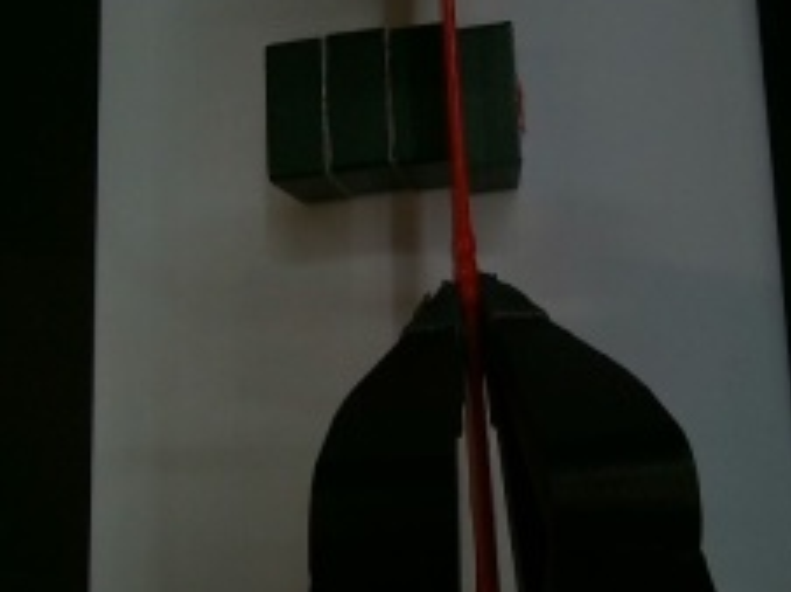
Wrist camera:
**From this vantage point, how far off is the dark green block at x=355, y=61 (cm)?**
Roughly 15.8 cm from the viewpoint.

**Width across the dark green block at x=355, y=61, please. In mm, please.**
Just about 16 mm.

